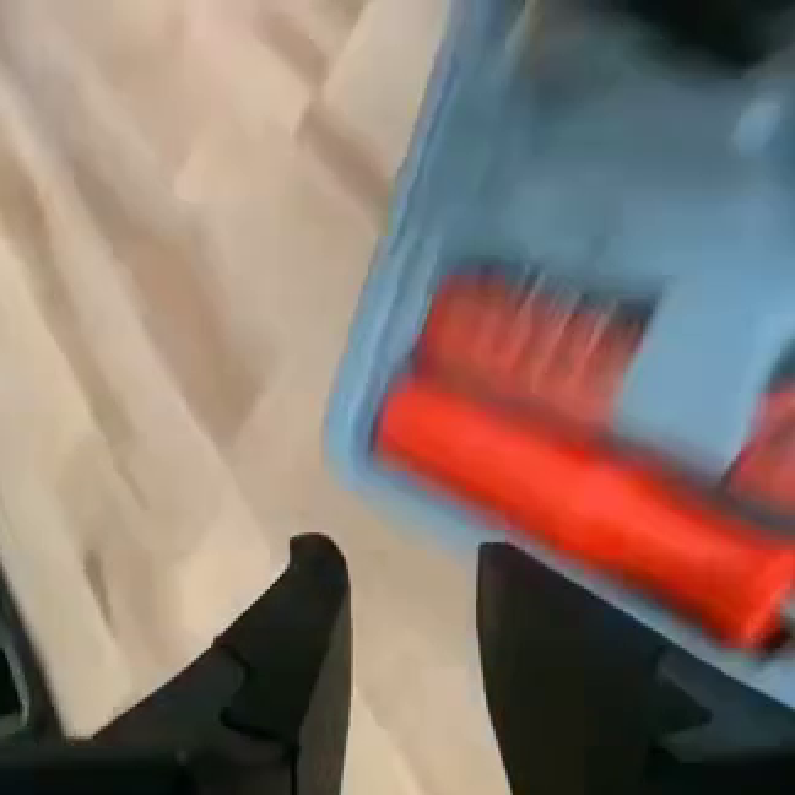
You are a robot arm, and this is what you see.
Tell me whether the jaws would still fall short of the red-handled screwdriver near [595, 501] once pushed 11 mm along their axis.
yes
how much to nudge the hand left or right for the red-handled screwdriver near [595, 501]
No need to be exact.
3 cm to the right
